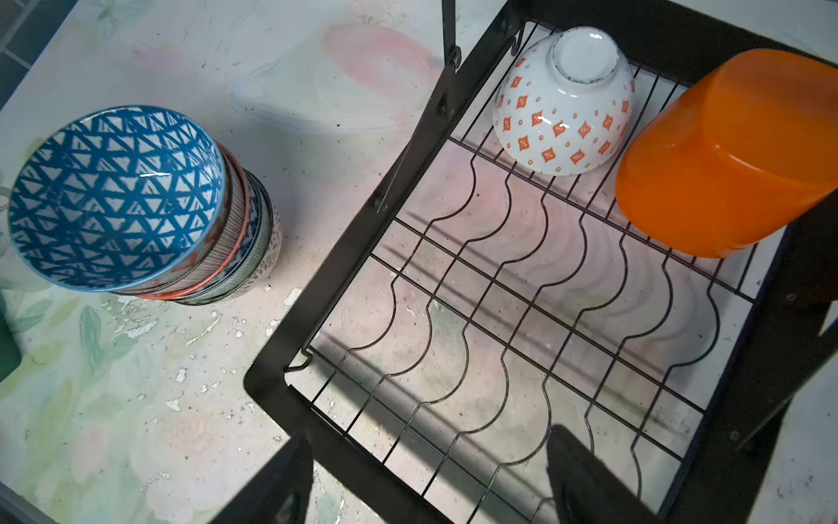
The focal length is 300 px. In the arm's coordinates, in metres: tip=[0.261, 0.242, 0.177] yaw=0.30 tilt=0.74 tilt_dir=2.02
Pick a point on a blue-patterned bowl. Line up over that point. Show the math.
Blue-patterned bowl: at (120, 188)
Going straight down, the gripper lands at: (448, 390)
Gap right in the image ≈ -0.228 m
Gap up in the image ≈ 0.135 m
Image right, in the arm's axes = (cos(yaw), sin(yaw)) = (cos(0.30), sin(0.30)) = (0.955, 0.296)
Image up, in the arm's axes = (-sin(yaw), cos(yaw)) = (-0.296, 0.955)
Move = gap right × image right + gap up × image up = -0.228 × (0.955, 0.296) + 0.135 × (-0.296, 0.955) = (-0.258, 0.061) m
Target = tip + move = (0.261, 0.242) + (-0.258, 0.061) = (0.003, 0.303) m
Length of the move = √((-0.258)² + 0.061²) = 0.265 m
Lined up before moving (within 0.02 m)? 0.265 ≥ 0.02, so no
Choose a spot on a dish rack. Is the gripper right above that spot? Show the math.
Dish rack: at (493, 313)
Going straight down, the gripper lands at: (448, 390)
Gap right in the image ≈ 0.041 m
Gap up in the image ≈ 0.058 m
Image right, in the arm's axes = (cos(yaw), sin(yaw)) = (cos(0.30), sin(0.30)) = (0.955, 0.296)
Image up, in the arm's axes = (-sin(yaw), cos(yaw)) = (-0.296, 0.955)
Move = gap right × image right + gap up × image up = 0.041 × (0.955, 0.296) + 0.058 × (-0.296, 0.955) = (0.022, 0.068) m
Target = tip + move = (0.261, 0.242) + (0.022, 0.068) = (0.283, 0.310) m
Length of the move = √(0.022² + 0.068²) = 0.071 m
Lined up (within 0.02 m)? 0.071 ≥ 0.02, so no
